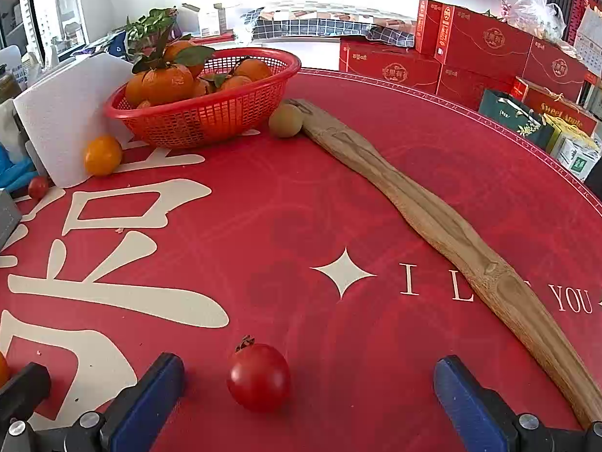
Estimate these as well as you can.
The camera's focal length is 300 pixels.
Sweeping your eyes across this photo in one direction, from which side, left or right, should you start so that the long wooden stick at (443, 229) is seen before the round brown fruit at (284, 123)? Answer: Right.
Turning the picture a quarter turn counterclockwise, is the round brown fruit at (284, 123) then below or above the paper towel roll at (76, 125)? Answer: Above.
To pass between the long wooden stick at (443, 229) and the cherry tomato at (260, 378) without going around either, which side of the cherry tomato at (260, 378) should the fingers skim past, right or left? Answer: Right.
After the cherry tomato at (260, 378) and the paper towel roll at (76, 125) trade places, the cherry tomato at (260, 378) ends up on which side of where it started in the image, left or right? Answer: Left.
